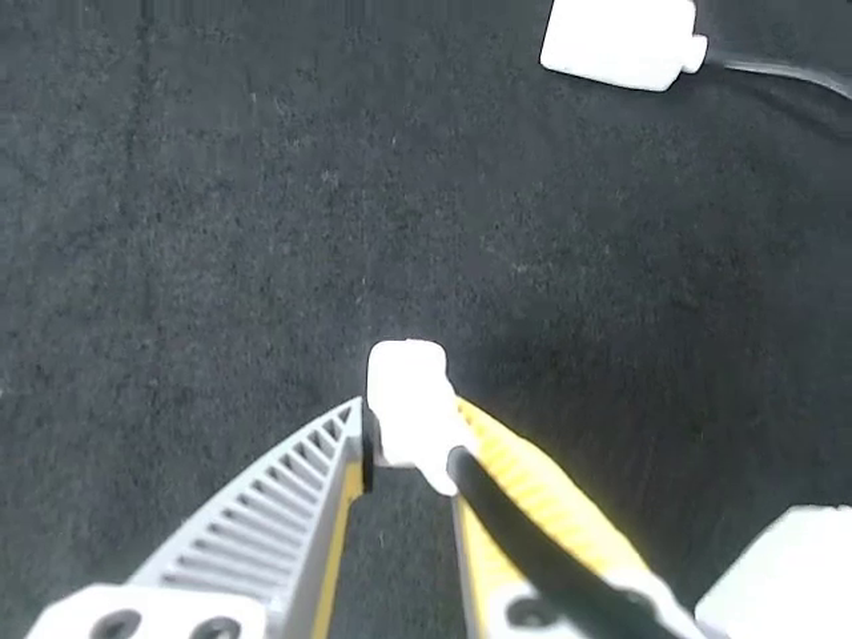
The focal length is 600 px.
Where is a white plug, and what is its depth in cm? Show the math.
Position in the image: (622, 43)
Edge pixels: (543, 45), (706, 45)
Size in pixels = 706 - 543 = 163 px
Actual size ≈ 5.7 cm
Depth = focal length × actual size / size in pixels = 600 × 5.7 / 163 = 21.0 cm
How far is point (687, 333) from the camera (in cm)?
20.3
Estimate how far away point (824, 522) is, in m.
0.17
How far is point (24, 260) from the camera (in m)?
0.20
